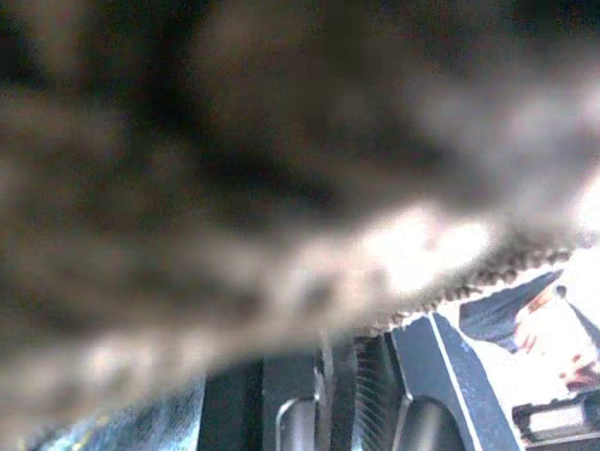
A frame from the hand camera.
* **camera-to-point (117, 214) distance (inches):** 3
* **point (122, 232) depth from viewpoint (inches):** 3
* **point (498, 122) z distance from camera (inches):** 3
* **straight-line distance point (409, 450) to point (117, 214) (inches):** 2
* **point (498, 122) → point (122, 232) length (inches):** 2
